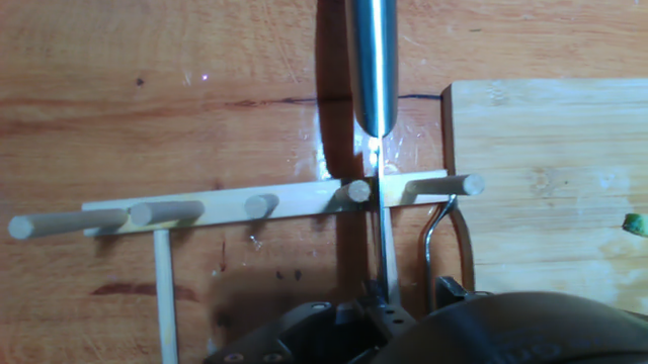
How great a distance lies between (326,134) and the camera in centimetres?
28.8

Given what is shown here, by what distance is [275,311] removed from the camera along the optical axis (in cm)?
27.9

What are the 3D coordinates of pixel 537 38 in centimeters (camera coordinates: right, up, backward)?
(13.5, 9.5, -30.0)

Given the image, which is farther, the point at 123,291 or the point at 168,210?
the point at 123,291

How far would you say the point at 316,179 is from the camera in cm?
28.6

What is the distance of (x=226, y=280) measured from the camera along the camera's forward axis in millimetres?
279

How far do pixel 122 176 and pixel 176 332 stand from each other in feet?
0.327

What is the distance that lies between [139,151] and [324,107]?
11.7 cm

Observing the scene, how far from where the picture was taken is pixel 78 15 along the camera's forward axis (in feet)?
0.927

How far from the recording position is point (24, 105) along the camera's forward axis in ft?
0.911

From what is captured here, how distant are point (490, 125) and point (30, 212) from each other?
0.922 feet

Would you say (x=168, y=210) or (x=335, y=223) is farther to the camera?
(x=335, y=223)

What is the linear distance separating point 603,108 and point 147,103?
0.281 metres

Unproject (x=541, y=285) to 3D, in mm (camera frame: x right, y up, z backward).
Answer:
(125, -61, -274)

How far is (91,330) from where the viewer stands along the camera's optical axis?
0.273 meters

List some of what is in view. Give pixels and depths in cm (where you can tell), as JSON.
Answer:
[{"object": "knife handle", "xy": [370, 61]}, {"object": "thin blade", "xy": [386, 252]}, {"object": "rack", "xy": [253, 202], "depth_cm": 17.7}]

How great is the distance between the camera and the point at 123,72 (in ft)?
0.926

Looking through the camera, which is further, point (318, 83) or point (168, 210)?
point (318, 83)
